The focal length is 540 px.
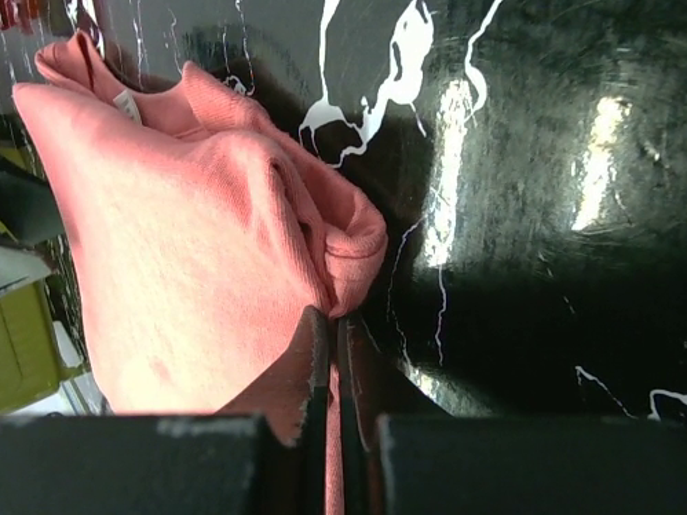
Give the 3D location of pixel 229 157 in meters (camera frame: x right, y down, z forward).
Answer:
(-0.033, -0.029, 0.155)

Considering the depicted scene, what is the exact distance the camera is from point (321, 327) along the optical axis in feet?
0.406

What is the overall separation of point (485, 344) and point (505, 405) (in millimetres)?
14

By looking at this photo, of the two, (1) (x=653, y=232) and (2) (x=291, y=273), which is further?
(2) (x=291, y=273)

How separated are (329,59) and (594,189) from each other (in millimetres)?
71

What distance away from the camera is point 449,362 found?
12.6 cm

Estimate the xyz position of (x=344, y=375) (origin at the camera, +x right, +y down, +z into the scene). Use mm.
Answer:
(0, 21, 96)

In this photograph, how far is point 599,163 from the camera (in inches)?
3.34

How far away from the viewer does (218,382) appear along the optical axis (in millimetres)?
211

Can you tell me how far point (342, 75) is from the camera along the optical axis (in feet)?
0.418

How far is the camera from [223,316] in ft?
0.625

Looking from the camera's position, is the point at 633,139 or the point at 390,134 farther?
the point at 390,134

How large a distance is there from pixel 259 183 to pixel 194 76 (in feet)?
0.184

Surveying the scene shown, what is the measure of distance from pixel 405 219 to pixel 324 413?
0.191 ft

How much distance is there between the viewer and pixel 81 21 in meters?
0.276

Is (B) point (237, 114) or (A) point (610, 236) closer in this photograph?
(A) point (610, 236)

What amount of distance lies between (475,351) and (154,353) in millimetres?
182

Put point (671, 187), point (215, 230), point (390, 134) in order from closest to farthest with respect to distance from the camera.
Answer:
point (671, 187), point (390, 134), point (215, 230)

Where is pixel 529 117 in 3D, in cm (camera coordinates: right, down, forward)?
(3.2, -2.4, 9.2)

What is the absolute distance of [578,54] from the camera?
8.2 centimetres

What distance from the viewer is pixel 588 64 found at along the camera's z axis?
3.22 inches

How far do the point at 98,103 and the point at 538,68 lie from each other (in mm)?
200

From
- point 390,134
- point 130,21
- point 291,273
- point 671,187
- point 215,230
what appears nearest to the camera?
point 671,187
